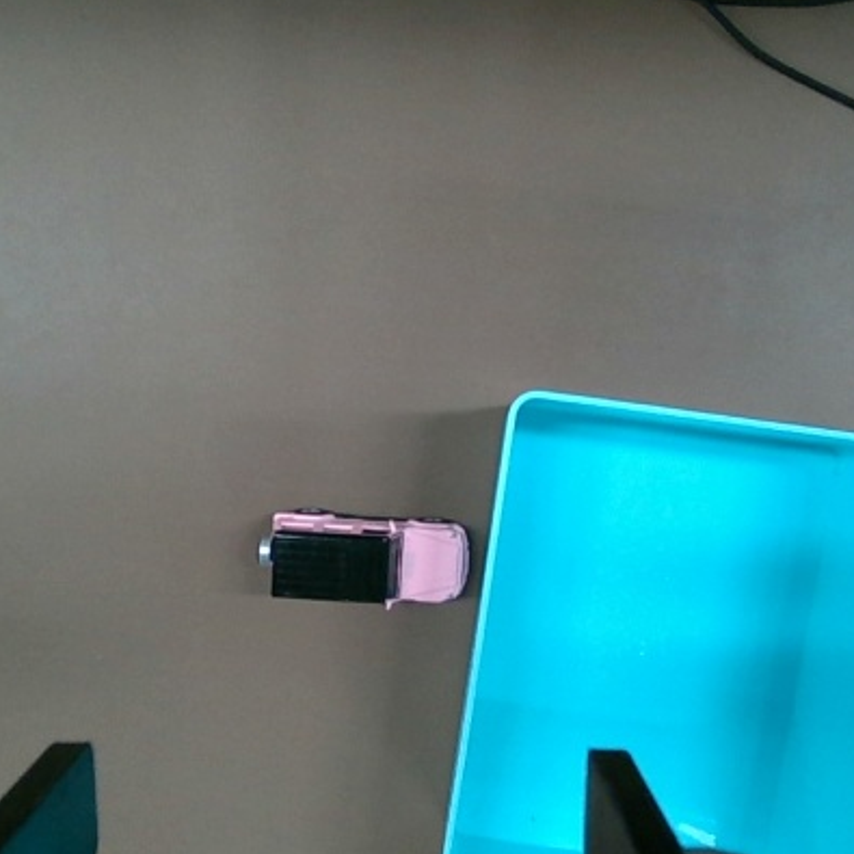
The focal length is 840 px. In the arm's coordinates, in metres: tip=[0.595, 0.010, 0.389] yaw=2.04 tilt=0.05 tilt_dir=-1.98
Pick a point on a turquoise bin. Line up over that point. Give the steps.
Turquoise bin: pixel (708, 584)
Spot straight below the gripper: (402, 505)
Error right in the picture ≈ 0.202 m
Error up in the picture ≈ -0.055 m
Picture right, in the arm's axes = (cos(yaw), sin(yaw)) = (cos(2.04), sin(2.04)) = (-0.452, 0.892)
Picture up, in the arm's axes = (-sin(yaw), cos(yaw)) = (-0.892, -0.452)
Move = error right × picture right + error up × picture up = 0.202 × (-0.452, 0.892) + (-0.055) × (-0.892, -0.452) = (-0.042, 0.205) m
Target = tip + move = (0.595, 0.010) + (-0.042, 0.205) = (0.553, 0.215) m
Distance to move = √((-0.042)² + 0.205²) = 0.209 m
Lined up before moving (within 0.02 m)? 0.209 ≥ 0.02, so no
